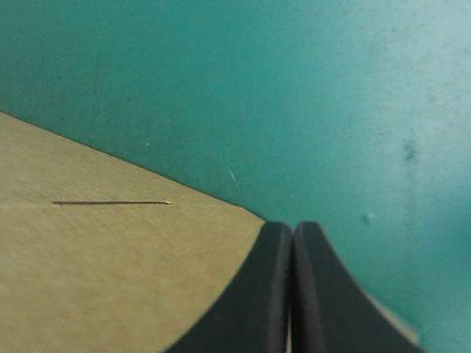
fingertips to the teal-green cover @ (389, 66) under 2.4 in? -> No
